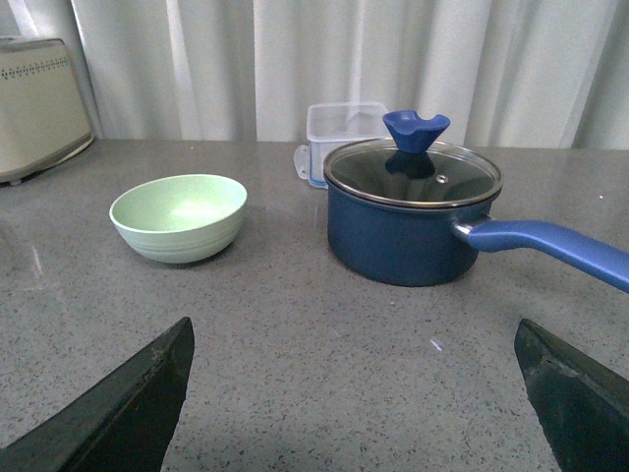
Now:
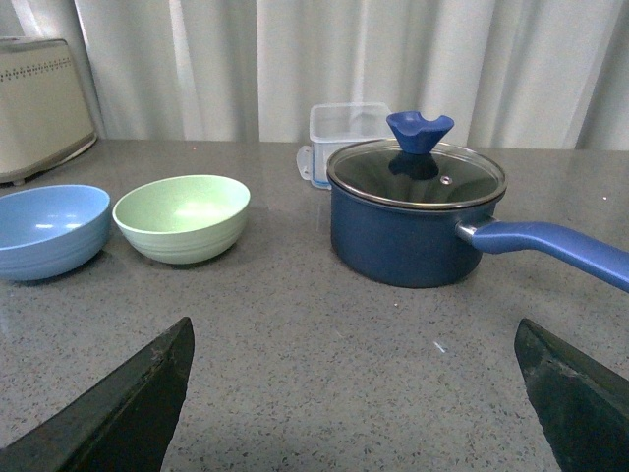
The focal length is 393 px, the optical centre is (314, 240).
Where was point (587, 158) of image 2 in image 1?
[583, 157]
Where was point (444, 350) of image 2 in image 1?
[440, 348]
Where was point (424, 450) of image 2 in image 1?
[419, 448]
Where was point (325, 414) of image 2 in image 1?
[322, 412]
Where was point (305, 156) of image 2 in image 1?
[302, 156]
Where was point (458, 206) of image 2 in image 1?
[454, 205]
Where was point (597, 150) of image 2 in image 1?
[593, 150]
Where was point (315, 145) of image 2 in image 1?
[313, 144]
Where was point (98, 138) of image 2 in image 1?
[95, 138]
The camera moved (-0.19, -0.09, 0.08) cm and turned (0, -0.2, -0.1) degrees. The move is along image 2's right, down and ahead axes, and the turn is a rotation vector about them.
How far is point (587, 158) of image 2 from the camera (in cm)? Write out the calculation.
In image 1: (583, 157)
Lens distortion: small
Without the rotation = (583, 157) rotated by (0, 0.2, 0.1) degrees = (585, 157)
Parallax in x = 585 − 587 = -2 px, too small to triangulate
Estimated depth ≈ 68.4 cm
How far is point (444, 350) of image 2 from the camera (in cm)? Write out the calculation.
In image 1: (440, 348)
Lens distortion: small
Without the rotation = (440, 348) rotated by (0, 0.2, 0.1) degrees = (441, 348)
Parallax in x = 441 − 444 = -3 px, too small to triangulate
Estimated depth ≈ 30.1 cm
